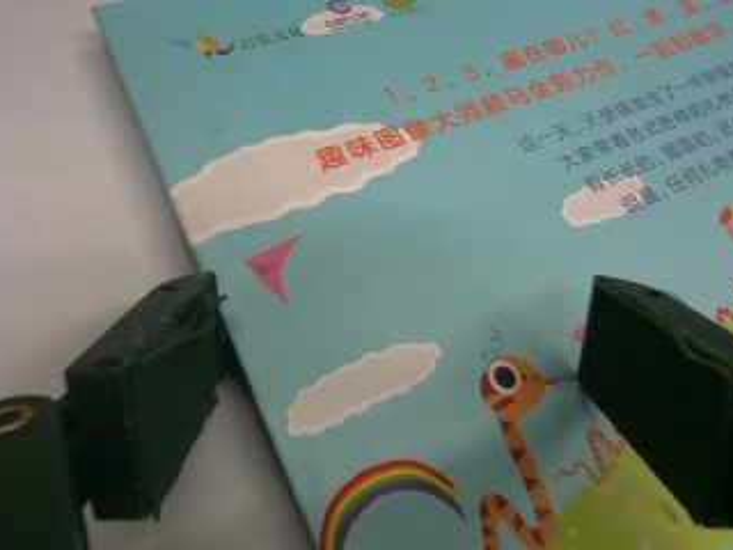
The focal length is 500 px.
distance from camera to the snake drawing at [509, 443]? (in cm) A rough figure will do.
9
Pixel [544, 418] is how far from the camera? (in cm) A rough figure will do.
9
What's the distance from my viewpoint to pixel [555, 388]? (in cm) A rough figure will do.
9
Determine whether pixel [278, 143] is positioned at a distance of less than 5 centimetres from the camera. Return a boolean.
False
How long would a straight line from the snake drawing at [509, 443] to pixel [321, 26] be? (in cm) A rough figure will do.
12
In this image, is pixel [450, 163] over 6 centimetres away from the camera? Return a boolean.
True
